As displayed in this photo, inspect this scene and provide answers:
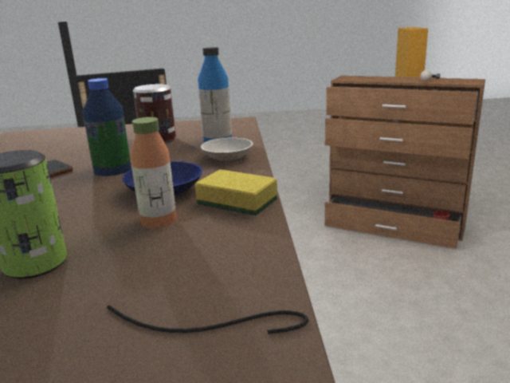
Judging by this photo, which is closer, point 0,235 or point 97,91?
point 0,235

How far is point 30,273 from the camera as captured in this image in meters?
0.479

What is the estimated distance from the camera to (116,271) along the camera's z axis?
19.27 inches

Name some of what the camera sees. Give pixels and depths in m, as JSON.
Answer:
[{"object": "bowl", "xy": [227, 147], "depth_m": 0.865}]

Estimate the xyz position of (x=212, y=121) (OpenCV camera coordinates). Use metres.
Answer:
(-0.082, -0.134, 0.896)

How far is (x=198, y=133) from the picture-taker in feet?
3.303

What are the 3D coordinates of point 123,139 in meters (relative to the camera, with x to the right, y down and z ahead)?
(-0.218, -0.086, 0.771)

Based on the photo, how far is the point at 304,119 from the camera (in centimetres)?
480.6

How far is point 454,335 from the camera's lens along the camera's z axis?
165.6cm

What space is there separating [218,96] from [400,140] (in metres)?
1.412

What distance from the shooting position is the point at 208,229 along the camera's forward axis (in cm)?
57.2

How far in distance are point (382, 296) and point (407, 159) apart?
0.718 m

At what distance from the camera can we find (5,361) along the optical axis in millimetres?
370

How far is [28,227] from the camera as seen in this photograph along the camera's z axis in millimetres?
464

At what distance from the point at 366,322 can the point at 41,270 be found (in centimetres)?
147.2

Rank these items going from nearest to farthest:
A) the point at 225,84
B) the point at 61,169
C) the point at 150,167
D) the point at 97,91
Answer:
the point at 150,167
the point at 97,91
the point at 61,169
the point at 225,84

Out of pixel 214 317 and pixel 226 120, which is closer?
pixel 214 317

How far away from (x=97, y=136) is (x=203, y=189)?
23.5 cm
